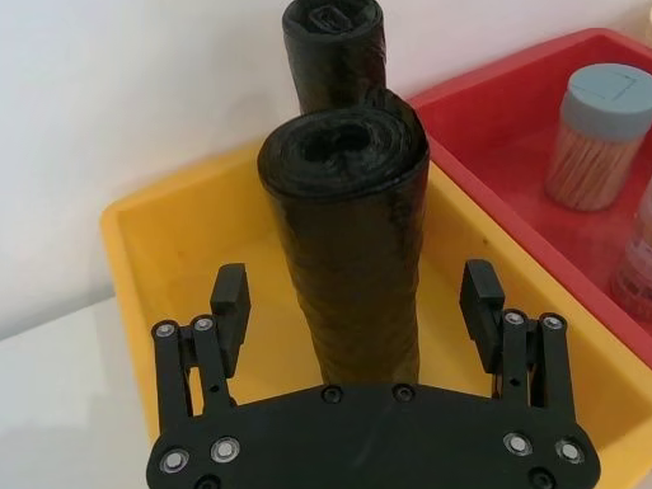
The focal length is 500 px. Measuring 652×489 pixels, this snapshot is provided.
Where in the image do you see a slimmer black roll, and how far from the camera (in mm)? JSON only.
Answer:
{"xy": [334, 41], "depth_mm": 203}

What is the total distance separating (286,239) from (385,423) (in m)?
0.073

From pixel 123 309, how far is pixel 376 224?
0.156 meters

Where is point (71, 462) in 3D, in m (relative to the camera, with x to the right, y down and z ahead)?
(-0.143, 0.123, 0.286)

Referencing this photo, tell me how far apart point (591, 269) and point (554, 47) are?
168 mm

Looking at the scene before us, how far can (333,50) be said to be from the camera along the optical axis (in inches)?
8.10

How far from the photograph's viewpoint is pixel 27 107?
10.51 inches

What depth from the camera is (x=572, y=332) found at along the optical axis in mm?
207

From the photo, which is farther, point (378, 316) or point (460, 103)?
point (460, 103)

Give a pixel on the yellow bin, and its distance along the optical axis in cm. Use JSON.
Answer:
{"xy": [177, 245], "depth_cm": 34.1}

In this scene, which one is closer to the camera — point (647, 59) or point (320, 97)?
point (320, 97)

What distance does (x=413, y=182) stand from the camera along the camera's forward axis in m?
0.148

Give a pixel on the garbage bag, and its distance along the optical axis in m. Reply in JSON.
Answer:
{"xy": [350, 233], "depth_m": 0.152}

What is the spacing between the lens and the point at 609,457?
0.563ft

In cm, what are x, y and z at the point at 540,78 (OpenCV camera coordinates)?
(15.8, -12.2, 35.9)

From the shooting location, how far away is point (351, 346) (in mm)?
201

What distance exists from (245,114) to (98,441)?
21.4 cm

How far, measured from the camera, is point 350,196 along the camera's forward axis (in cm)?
14.2

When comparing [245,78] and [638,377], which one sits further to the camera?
[245,78]

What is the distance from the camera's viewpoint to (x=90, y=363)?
0.330 meters
